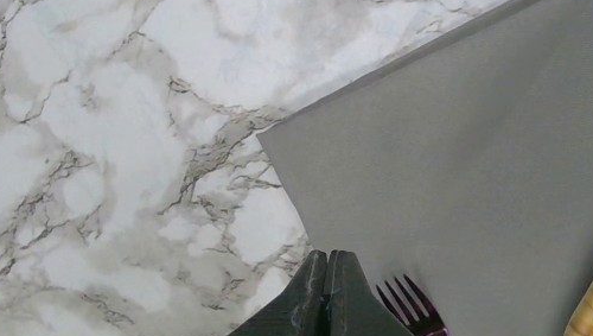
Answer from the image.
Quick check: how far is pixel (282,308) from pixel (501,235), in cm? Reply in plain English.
A straight line from pixel (282,308) to pixel (501,235) would be 19 centimeters long.
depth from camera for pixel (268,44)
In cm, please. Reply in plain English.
The depth of pixel (268,44) is 29 centimeters.
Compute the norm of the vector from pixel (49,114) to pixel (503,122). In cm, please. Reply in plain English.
The distance separating pixel (49,114) and pixel (503,122) is roughly 27 centimeters.
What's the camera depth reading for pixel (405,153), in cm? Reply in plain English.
The depth at pixel (405,153) is 27 centimeters.
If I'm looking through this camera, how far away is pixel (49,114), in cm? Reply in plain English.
The estimated depth of pixel (49,114) from the camera is 34 centimeters.
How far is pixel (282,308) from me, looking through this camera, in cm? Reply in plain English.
The depth at pixel (282,308) is 10 centimeters.
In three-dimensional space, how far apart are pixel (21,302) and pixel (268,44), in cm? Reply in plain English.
The Euclidean distance from pixel (21,302) to pixel (268,44) measures 26 centimeters.
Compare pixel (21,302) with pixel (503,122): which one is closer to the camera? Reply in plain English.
For pixel (21,302) versus pixel (503,122), closer to the camera is pixel (503,122).
